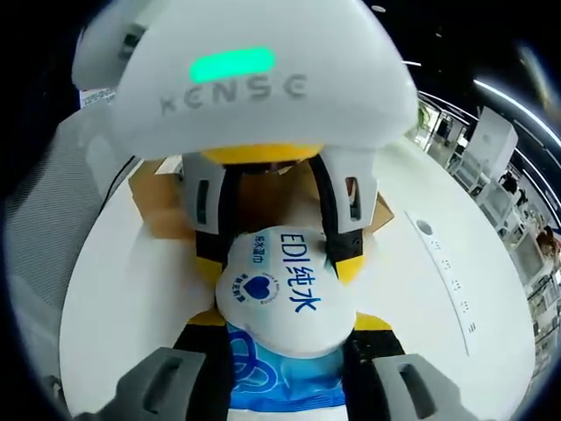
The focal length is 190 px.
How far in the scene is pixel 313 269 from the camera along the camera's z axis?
0.104m

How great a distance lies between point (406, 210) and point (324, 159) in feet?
1.033

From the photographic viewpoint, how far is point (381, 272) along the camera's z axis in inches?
8.17

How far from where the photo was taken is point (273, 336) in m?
0.069

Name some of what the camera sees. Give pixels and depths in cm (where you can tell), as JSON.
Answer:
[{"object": "pack", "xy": [279, 294], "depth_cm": 8.7}, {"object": "brown cardboard shoe box", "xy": [166, 206], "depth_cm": 15.6}, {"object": "white counter", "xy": [131, 298]}]

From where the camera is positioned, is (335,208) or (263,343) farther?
(335,208)

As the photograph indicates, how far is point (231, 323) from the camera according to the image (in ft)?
0.252

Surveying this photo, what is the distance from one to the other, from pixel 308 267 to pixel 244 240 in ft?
0.161

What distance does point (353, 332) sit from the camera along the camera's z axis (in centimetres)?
7.2

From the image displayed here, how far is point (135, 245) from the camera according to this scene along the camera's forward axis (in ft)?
0.572

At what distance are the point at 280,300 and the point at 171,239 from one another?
17.8 centimetres

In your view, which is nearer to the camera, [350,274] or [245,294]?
[245,294]

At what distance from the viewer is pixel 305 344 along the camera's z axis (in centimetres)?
6.6

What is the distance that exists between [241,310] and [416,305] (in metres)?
0.217

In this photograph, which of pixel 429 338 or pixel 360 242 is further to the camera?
pixel 429 338

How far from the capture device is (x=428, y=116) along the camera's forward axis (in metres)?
0.453

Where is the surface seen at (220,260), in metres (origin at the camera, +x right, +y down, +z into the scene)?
(-0.046, 0.023, 0.115)

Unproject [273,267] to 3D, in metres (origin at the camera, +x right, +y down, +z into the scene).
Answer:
(-0.009, 0.024, 0.103)
